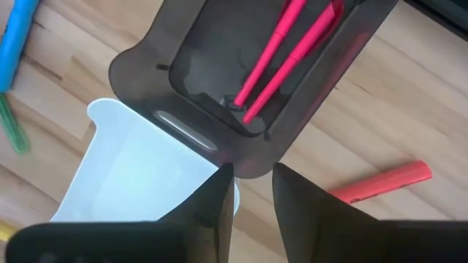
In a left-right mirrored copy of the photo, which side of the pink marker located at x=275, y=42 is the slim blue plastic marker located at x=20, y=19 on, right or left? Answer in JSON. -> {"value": "right"}
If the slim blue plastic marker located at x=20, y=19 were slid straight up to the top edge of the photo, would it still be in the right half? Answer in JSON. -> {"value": "no"}
